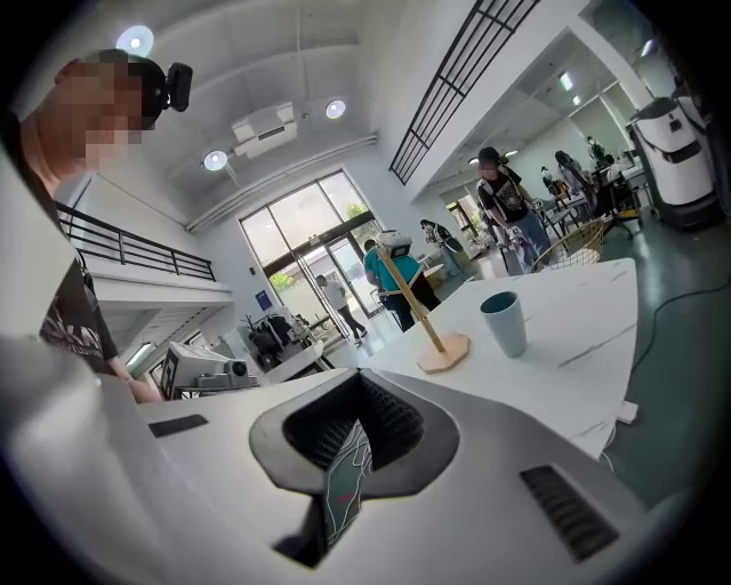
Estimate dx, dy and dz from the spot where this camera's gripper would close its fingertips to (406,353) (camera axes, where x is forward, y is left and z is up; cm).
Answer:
(46.8, -16.1, -17.6)

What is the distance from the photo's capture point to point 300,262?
13.793 ft

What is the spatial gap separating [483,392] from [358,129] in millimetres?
6033

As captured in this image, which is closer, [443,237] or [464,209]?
[443,237]

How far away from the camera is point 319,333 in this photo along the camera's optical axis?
159.17 inches

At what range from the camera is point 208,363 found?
0.142m

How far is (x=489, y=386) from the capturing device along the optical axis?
260 mm

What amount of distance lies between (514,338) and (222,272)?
5114mm

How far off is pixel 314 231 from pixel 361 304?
226.8 cm

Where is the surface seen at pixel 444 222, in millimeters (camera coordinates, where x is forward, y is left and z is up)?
(4598, -2418, 1927)

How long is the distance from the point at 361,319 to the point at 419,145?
4.463 meters

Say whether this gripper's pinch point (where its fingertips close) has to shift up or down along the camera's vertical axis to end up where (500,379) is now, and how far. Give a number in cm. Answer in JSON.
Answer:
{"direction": "down", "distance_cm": 12.2}

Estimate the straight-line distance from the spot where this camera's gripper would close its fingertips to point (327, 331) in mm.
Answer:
4186

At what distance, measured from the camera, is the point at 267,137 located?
2.701 metres

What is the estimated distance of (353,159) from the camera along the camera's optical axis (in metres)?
4.326

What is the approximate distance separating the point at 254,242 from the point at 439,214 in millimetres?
5174

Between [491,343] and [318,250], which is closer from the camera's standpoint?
[491,343]

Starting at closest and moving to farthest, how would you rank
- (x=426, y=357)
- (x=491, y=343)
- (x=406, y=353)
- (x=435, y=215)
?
(x=491, y=343) → (x=426, y=357) → (x=406, y=353) → (x=435, y=215)

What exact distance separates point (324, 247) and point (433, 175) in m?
3.223

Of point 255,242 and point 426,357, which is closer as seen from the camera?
point 426,357

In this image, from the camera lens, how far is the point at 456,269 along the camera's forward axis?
360.5 centimetres

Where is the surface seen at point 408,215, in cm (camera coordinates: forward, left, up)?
(445.8, -126.9, 199.7)

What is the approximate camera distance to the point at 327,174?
4.415m

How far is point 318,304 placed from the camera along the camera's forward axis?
4.208m

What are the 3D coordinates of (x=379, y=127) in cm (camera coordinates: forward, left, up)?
(377.9, -49.5, 447.5)

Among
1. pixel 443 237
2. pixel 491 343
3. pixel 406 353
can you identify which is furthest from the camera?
pixel 443 237

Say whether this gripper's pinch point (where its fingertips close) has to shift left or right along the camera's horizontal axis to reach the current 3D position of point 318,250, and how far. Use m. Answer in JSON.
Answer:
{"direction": "left", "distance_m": 1.121}
